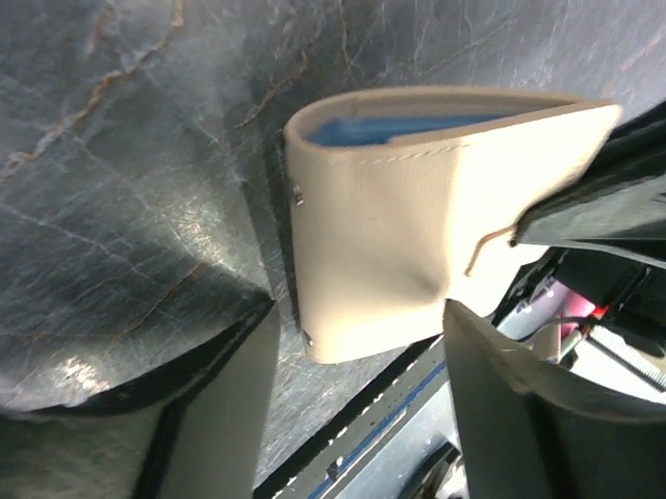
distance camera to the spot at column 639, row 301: 35.1 centimeters.
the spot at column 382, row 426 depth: 34.7 centimeters.
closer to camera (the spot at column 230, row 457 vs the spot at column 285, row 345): The spot at column 230, row 457.
